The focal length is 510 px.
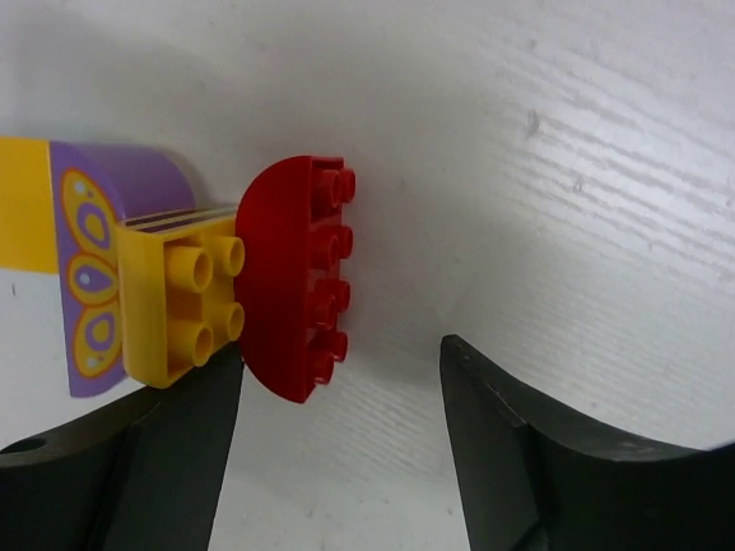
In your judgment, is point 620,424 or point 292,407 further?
point 292,407

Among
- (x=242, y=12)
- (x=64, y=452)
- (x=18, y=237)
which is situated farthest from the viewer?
(x=242, y=12)

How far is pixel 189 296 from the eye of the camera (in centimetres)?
10.6

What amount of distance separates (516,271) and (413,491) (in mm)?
82

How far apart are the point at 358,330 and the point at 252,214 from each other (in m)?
0.054

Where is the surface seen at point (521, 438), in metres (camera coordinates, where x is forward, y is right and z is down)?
(0.077, 0.024, 0.025)

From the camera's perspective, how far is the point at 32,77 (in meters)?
0.160

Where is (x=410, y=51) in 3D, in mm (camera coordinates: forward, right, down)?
(136, 12, -60)

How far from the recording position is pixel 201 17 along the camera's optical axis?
0.145m

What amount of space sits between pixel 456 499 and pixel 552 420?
0.094 m

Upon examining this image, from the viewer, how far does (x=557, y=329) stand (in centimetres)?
14.5

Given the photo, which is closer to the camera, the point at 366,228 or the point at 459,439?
the point at 459,439

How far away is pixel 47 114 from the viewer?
6.38 inches

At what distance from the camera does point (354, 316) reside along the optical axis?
0.157 meters

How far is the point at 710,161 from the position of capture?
0.421 ft

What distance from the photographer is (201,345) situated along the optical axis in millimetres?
111

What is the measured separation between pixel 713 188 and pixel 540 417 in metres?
0.087

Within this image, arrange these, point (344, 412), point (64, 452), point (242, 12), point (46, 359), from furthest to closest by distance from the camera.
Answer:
point (46, 359) → point (344, 412) → point (242, 12) → point (64, 452)

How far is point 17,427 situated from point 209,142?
14.5 centimetres

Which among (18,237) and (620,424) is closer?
(18,237)

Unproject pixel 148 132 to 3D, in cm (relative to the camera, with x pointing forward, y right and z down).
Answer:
(15.7, -6.9, -4.5)

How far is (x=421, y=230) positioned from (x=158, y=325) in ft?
0.253

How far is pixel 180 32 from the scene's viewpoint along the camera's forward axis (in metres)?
0.147
